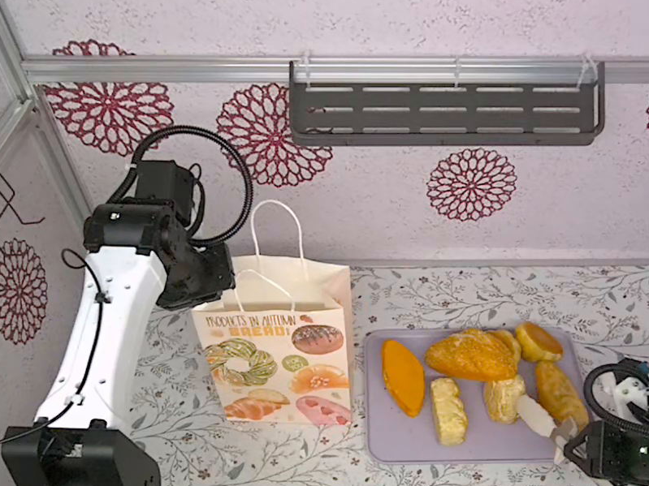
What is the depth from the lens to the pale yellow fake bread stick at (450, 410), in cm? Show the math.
Edge pixels: (446, 376), (455, 445)
True size ≈ 11.2 cm
Size in the image = √((455 - 446)² + (445 - 376)²) = 70 px
Focal length ≈ 600 px
Distance = focal length × true size / size in the image = 600 × 11.2 / 70 = 96.0 cm
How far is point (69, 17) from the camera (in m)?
0.90
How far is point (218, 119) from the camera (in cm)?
103.3
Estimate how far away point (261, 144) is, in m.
1.07
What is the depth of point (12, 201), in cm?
87.5
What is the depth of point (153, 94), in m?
0.99
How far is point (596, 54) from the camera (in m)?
0.94
